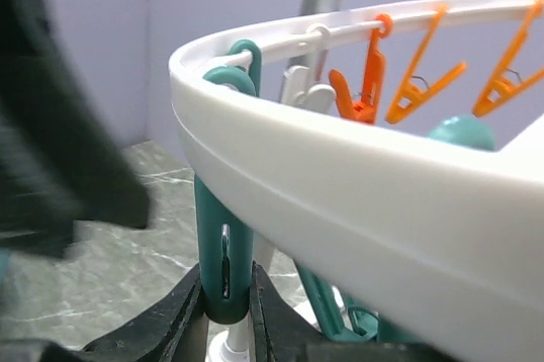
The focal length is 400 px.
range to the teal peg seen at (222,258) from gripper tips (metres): 0.037
